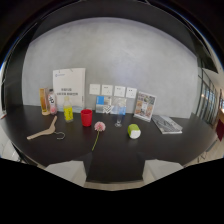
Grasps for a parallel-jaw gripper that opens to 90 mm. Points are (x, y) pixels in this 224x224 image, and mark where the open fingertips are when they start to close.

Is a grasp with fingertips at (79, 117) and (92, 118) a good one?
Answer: Yes

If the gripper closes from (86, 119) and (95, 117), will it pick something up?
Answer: No

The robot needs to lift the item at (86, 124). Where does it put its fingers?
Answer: [[79, 118], [93, 118]]

